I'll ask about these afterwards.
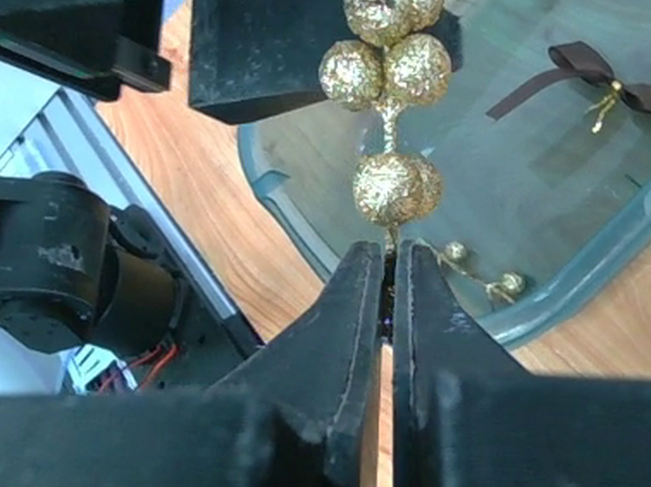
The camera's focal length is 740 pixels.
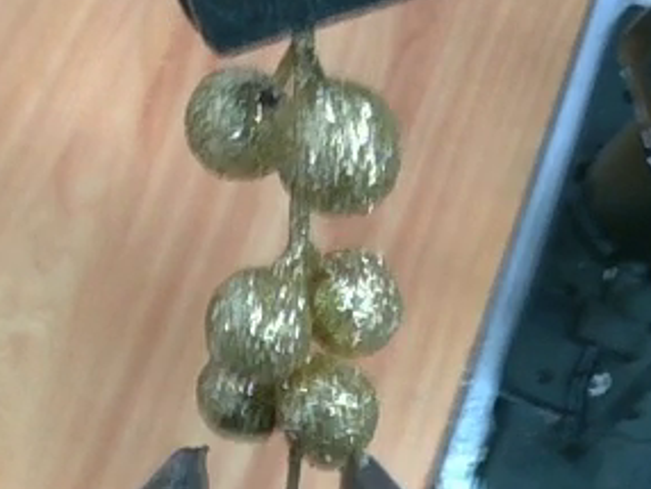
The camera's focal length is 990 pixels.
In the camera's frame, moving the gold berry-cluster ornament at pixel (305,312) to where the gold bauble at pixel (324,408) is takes 0.2 centimeters right, 1.1 centimeters down and 0.2 centimeters forward.
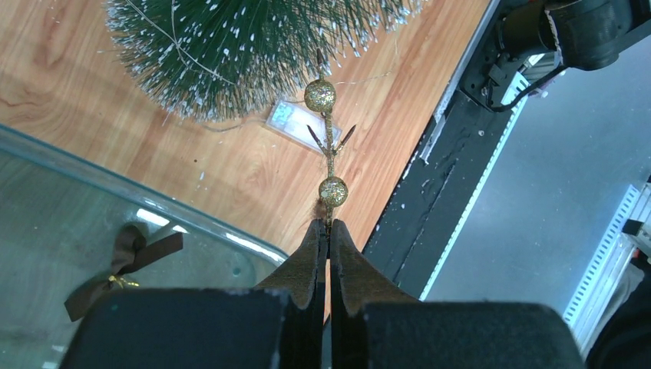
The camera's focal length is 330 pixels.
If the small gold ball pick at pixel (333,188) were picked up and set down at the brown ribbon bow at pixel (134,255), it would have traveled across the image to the left.
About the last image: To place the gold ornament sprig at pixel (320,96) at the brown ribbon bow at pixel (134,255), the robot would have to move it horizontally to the left in the image.
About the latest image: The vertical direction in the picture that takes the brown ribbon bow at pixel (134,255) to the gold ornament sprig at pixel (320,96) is up.
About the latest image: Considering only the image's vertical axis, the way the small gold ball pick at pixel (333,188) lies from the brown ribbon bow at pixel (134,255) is up.
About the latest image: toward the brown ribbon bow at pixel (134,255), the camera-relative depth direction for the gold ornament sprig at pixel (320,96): farther
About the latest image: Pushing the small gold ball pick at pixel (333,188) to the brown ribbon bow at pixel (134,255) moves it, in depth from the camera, farther
